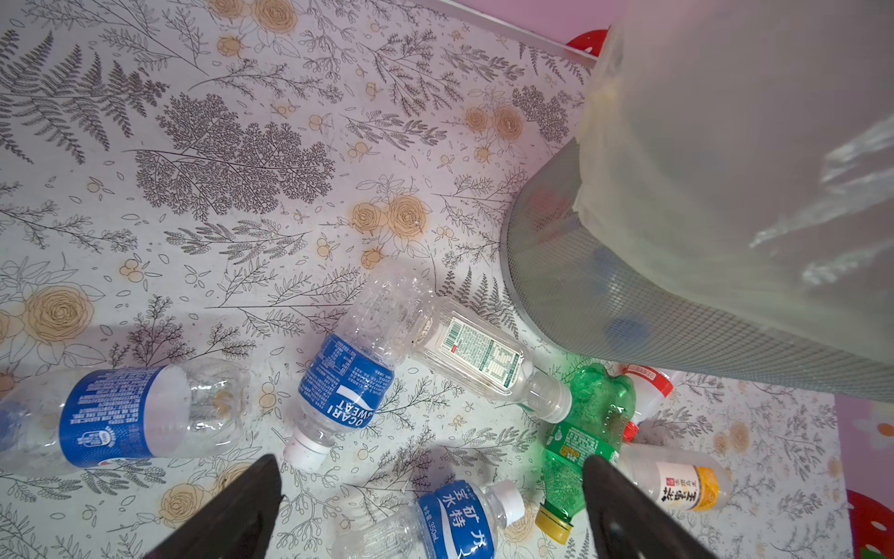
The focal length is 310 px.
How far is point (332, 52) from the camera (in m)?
0.317
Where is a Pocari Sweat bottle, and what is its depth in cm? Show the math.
Location: (349, 377)
Edges: (320, 349), (388, 388)
Size in the image = √((388 − 320)² + (388 − 349)²) = 78 px
Actual size ≈ 5.9 cm
Distance from the camera = focal length × actual size ÷ size in the image = 310 × 5.9 ÷ 78 = 23.4 cm
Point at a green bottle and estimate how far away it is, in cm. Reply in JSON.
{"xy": [588, 433], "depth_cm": 30.0}
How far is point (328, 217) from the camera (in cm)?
29.8
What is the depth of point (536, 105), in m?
0.391
